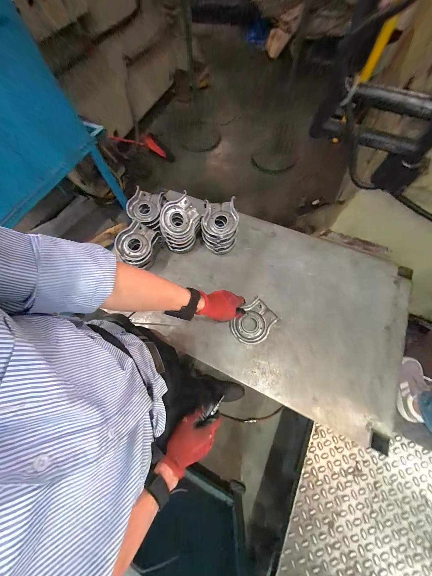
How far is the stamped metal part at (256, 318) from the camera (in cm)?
52.7
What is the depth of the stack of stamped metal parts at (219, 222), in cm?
61.7
